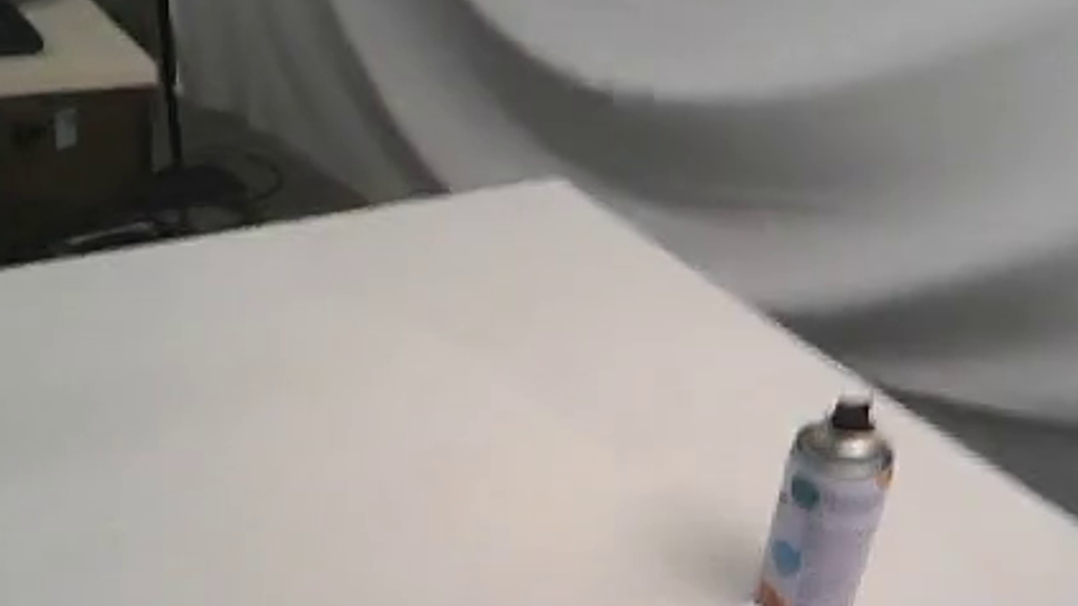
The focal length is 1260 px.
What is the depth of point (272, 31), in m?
2.254
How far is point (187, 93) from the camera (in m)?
2.648
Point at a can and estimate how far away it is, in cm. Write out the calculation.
Location: (836, 479)
Edge pixels: (778, 504), (875, 530)
Size in the image = √((875 - 778)² + (530 - 504)²) = 100 px
Real size ≈ 5.7 cm
Distance from the camera = focal length × real size / size in the image = 1260 × 5.7 / 100 = 71.8 cm
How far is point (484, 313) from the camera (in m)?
1.078
